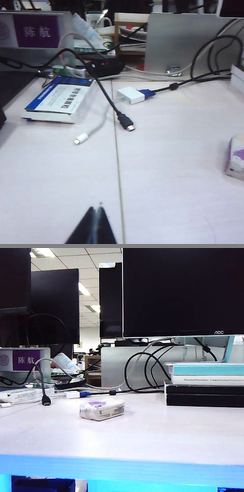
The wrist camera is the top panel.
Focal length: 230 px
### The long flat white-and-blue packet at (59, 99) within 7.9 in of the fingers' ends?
No.

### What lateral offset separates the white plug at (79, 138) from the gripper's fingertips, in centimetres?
Around 5.7 cm to the left.

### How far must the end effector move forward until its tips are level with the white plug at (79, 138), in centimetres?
25.6 cm from the fingertips.

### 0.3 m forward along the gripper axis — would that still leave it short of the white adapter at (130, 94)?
Yes.

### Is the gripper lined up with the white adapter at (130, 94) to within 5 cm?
No.

